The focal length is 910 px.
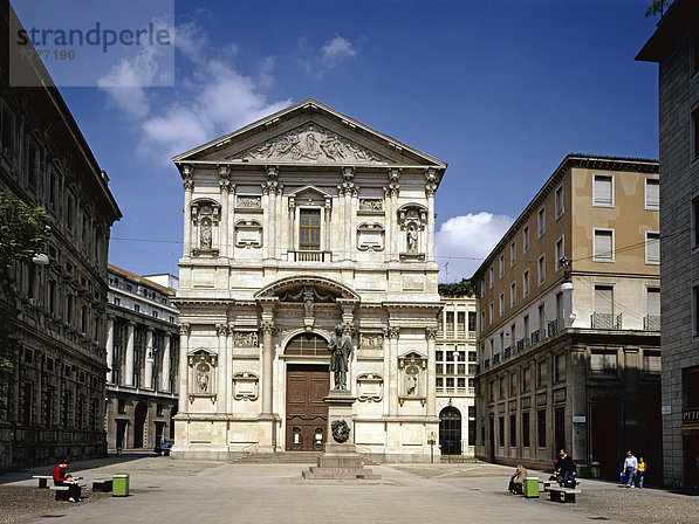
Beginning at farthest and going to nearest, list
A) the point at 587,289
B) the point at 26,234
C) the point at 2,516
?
the point at 587,289 > the point at 26,234 > the point at 2,516

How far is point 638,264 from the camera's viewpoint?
45.7m

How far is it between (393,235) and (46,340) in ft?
74.8

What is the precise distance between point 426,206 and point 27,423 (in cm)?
2751

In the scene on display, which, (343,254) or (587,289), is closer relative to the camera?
(587,289)

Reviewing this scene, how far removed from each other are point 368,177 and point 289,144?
17.7 ft

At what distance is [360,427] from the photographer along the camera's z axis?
182 ft

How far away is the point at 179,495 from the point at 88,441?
3151 centimetres

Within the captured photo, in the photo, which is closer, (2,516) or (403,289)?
(2,516)

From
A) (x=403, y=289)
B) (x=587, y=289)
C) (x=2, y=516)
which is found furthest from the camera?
(x=403, y=289)

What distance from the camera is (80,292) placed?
5327cm

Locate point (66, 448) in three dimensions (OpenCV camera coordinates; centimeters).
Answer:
(-1535, 1012, 4952)

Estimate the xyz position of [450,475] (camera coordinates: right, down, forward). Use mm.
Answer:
(4587, 9734, 41659)

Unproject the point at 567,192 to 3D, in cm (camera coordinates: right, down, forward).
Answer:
(1112, -356, 4669)

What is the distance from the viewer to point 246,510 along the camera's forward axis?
2205 centimetres

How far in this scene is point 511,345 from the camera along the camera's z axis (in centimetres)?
6073

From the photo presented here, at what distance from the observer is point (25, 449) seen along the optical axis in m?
41.1

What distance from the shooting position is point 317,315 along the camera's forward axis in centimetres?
5700

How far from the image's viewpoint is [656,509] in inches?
969

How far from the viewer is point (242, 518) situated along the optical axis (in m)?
20.0

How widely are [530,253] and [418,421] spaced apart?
12.2m

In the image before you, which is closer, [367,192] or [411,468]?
[411,468]

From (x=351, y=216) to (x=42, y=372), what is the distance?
2181 centimetres
